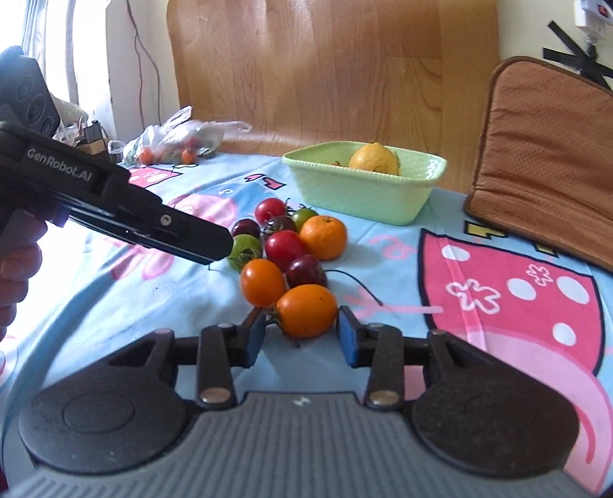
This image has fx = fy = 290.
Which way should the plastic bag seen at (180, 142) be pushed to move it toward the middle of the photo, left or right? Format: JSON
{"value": "right"}

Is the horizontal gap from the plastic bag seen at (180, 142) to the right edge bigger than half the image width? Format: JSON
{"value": "yes"}

